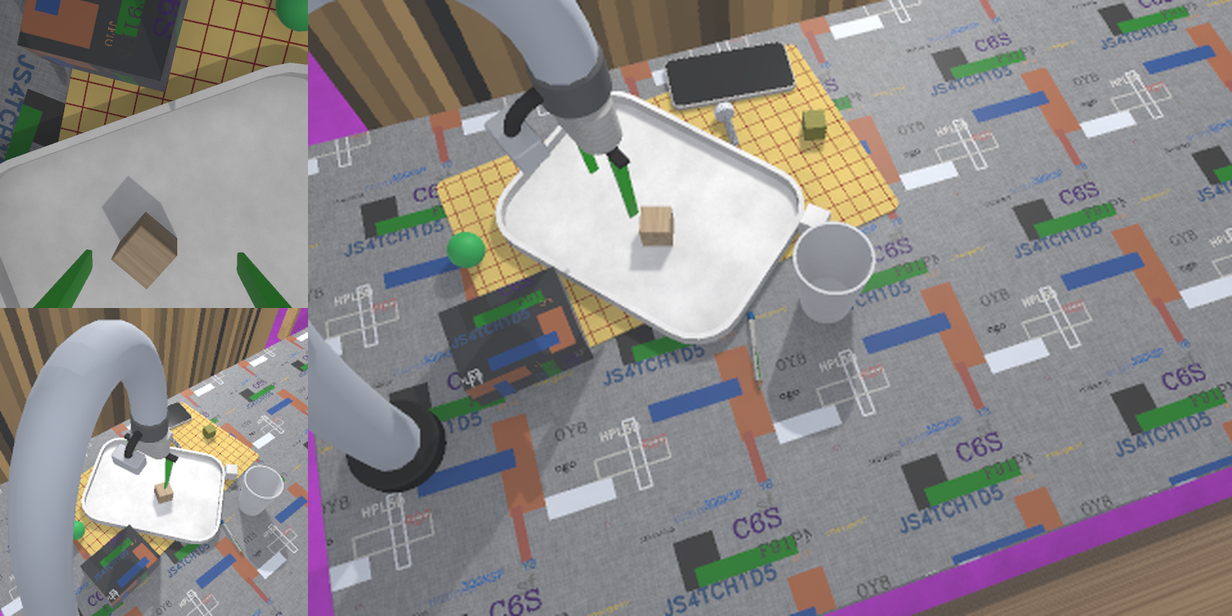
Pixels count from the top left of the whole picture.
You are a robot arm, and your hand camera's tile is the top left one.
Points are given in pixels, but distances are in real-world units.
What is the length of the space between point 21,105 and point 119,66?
113 mm

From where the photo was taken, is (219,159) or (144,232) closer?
(144,232)

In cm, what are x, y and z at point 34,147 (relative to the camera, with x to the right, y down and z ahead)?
(-10.1, -0.6, 23.9)

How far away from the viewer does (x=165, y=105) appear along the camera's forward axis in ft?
0.676

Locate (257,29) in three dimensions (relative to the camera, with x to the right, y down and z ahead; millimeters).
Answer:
(78, -94, 212)

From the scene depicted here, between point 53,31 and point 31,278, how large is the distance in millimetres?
200

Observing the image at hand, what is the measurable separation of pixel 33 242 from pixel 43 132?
0.307ft

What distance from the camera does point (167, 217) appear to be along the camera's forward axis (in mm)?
229

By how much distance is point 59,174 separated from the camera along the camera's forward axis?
23.3 centimetres

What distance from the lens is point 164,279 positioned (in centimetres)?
23.4

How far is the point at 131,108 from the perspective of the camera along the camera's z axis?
8.89 inches

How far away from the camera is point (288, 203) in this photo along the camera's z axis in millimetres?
219

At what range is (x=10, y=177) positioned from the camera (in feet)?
0.777

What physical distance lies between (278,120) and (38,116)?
0.192 meters

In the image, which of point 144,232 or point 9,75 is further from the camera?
point 9,75

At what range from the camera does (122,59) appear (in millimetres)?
168
